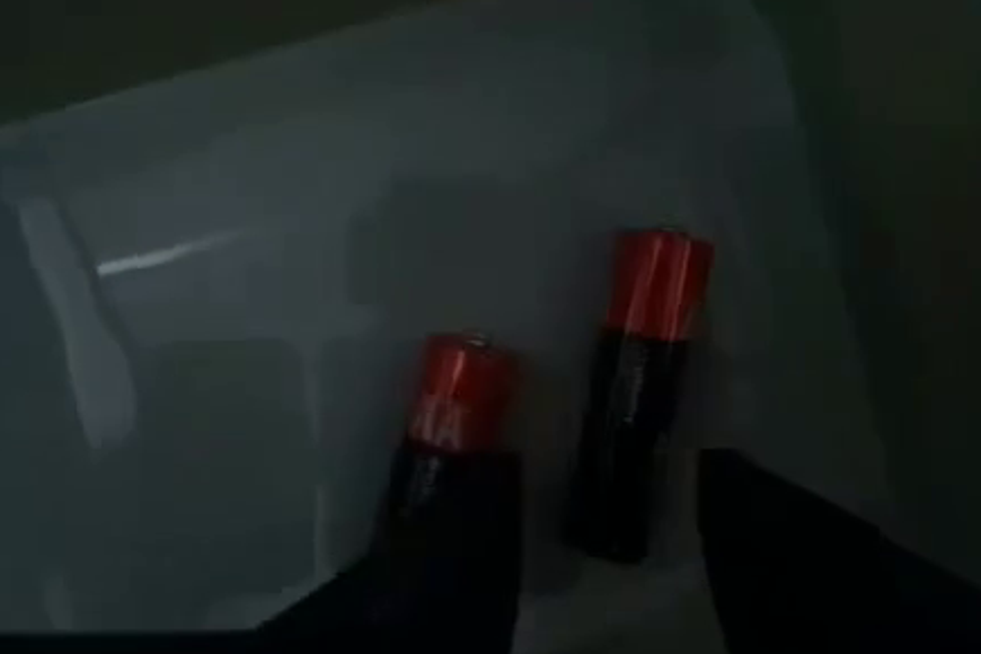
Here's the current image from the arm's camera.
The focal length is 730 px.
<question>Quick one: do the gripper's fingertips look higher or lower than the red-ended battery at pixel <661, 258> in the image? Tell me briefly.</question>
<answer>The gripper's fingertips are lower in the image.</answer>
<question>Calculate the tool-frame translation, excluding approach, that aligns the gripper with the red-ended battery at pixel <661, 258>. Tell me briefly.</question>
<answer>Move 0.7cm to the right and 3.2cm up.</answer>
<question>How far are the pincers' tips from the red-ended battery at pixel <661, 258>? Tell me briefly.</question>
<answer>Looks like 3.3cm.</answer>
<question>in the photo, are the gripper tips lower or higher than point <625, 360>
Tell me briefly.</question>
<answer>The gripper tips are lower in the photo.</answer>
